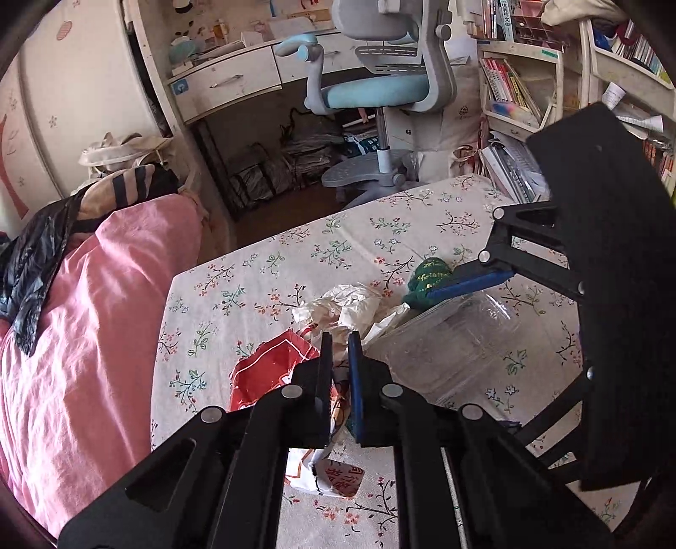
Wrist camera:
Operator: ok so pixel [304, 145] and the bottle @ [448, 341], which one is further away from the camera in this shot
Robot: Probably pixel [304, 145].
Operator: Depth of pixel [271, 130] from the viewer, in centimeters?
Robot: Depth: 130.1 cm.
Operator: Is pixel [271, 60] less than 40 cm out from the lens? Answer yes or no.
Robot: no
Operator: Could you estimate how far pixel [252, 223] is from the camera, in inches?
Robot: Approximately 47.3 in.
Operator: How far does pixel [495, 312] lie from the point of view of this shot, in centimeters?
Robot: Estimated at 20.2 cm.
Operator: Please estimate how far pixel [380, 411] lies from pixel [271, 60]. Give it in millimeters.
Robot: It's about 1097 mm.
